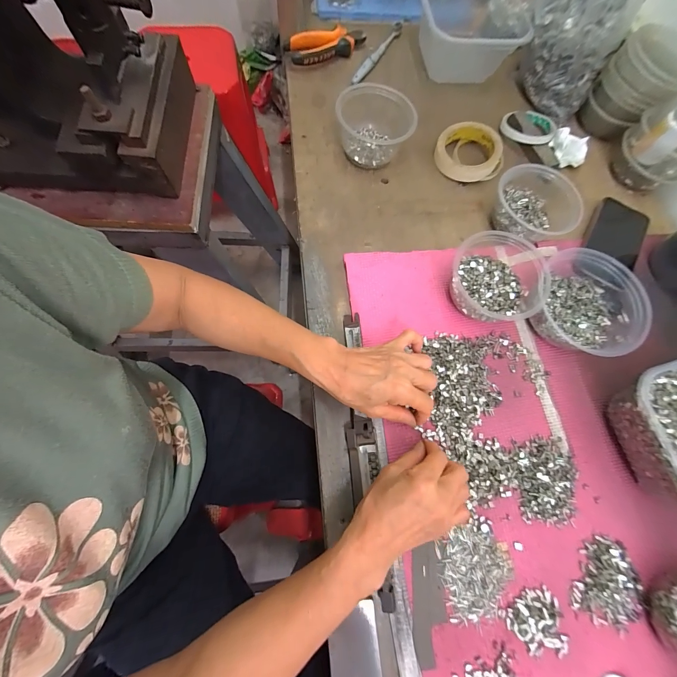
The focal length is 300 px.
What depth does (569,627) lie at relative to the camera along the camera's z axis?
30.6 cm

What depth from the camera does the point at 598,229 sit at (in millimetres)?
566

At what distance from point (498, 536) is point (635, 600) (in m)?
0.149

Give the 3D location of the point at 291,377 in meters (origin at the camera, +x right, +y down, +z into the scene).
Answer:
(-0.167, 0.141, 1.063)

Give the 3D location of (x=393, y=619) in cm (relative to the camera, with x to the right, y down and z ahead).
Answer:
(5.6, 28.6, 30.3)

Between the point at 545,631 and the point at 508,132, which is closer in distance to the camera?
the point at 545,631

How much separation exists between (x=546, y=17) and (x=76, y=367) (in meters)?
0.776

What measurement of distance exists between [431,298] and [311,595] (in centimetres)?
34.7

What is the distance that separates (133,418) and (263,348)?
0.131 metres

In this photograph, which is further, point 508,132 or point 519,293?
point 508,132

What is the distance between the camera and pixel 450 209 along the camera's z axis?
46.7cm

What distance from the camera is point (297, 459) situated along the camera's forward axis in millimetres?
506

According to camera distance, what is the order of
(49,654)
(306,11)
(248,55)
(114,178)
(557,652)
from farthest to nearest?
(248,55) → (306,11) → (114,178) → (557,652) → (49,654)

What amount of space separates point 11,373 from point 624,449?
568 mm

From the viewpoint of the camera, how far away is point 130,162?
1.337ft

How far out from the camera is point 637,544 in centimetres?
33.4

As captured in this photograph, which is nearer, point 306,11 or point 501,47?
point 501,47

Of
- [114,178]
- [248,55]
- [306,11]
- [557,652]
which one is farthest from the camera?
[248,55]

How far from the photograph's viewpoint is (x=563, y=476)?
34.5 cm

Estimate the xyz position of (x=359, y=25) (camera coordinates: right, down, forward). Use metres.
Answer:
(0.040, -0.587, 0.557)

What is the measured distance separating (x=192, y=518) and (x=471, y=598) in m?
0.411

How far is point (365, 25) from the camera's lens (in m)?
0.556

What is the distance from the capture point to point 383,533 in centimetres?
26.2
